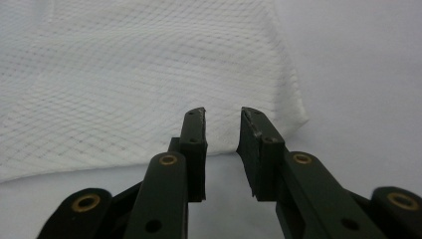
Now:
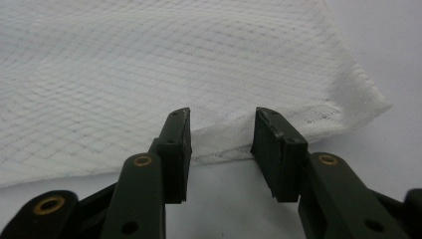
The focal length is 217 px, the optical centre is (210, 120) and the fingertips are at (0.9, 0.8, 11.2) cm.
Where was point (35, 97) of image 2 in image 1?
[31, 106]
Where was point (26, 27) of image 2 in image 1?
[27, 47]
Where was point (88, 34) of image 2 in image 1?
[76, 51]
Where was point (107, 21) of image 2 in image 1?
[92, 39]
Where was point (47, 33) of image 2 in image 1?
[43, 51]
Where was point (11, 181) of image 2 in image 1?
[14, 176]
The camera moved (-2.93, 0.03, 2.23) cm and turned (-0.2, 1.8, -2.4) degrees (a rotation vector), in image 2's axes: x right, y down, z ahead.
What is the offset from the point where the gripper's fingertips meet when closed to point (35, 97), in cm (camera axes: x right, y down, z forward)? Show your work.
Same point in image 1: (31, 106)
Lens distortion: small
With the camera's turn undone = (31, 106) rotated by (0.2, -1.8, 2.4) degrees = (20, 97)
Disparity in x = 20 - 35 = -15 px
Pixels from centre = 20 - 210 = -190 px
Depth = (focal length * move right - pixels from centre * move ahead) / disparity = (217 * (-2.93) - (-190) * 2.23) / (-15) = (-635.81 - (-423.7)) / (-15) = -212.11 / (-15) = 14.1 cm
Right of the camera = (x - centre x) * depth / focal length = (35 - 210) * 14.1 / 217 = -11.4 cm
Down from the camera = (y - centre y) * depth / focal length = (97 - 120) * 14.1 / 217 = -1.5 cm
From the fingertips = (right, down, depth) - fingertips = (-11.4, -1.5, 14.1) - (0.9, 0.8, 11.2) = (-12.3, -2.3, 2.9) cm
Is that point where the fingertips would close? no
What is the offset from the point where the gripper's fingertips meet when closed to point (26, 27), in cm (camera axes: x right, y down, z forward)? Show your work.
Same point in image 1: (27, 47)
Lens distortion: small
With the camera's turn undone = (27, 47) rotated by (0.2, -1.8, 2.4) degrees = (18, 36)
Disparity in y = 36 - 27 = 9 px, too small to triangulate
Estimated depth ~ 17.6 cm
Right of the camera ~ -15.1 cm
Down from the camera ~ -7.6 cm
From the fingertips = (right, down, depth) - fingertips = (-15.1, -7.6, 17.6) - (0.9, 0.8, 11.2) = (-16.0, -8.4, 6.4) cm
Is that point where the fingertips would close? no
